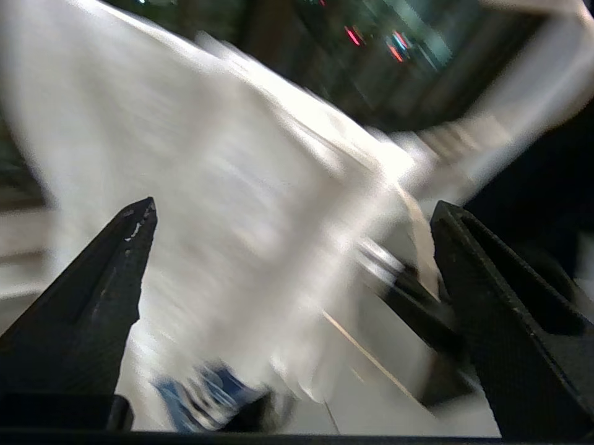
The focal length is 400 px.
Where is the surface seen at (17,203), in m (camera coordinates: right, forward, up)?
(-0.538, 0.725, 0.037)

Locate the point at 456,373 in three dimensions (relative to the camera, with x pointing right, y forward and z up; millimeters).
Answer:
(93, 244, -89)

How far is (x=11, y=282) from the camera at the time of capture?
820mm

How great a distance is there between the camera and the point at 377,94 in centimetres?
100.3

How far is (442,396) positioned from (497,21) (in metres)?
1.048

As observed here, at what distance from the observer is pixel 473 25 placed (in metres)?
0.995

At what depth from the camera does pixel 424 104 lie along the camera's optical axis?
1131mm

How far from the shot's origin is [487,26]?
1019mm

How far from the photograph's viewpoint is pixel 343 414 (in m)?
1.054

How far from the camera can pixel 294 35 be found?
756mm

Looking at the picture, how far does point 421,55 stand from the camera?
0.986 metres

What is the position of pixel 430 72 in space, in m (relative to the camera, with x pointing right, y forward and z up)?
(0.331, 1.045, 0.378)

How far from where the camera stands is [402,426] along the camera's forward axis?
109.6 centimetres
